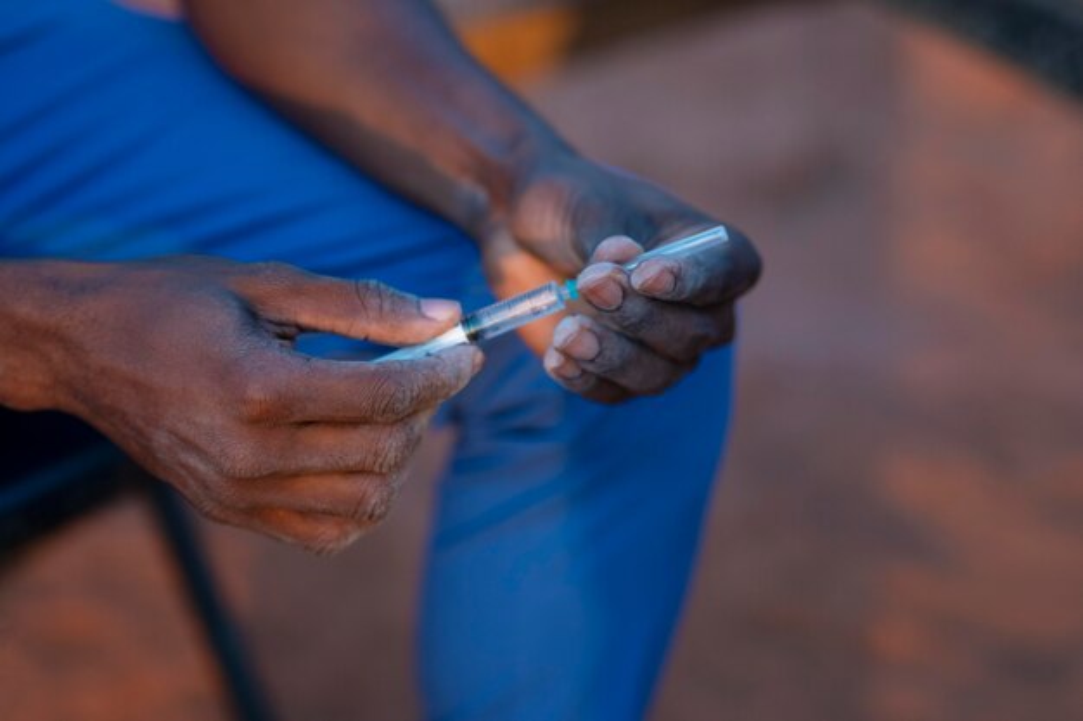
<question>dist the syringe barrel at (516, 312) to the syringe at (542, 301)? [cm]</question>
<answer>0.9 cm</answer>
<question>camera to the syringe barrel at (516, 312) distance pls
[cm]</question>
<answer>64.7 cm</answer>
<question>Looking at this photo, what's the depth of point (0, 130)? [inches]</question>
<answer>28.1 in</answer>
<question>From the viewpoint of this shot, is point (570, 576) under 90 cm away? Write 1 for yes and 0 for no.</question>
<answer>1</answer>
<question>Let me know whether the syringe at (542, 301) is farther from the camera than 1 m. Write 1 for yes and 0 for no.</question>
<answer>0</answer>
